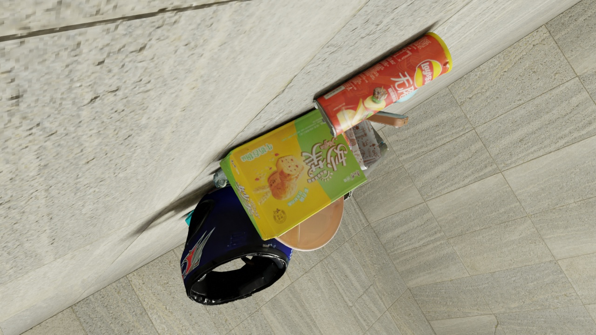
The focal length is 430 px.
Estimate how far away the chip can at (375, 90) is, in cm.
67.7
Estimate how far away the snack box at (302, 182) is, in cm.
73.9
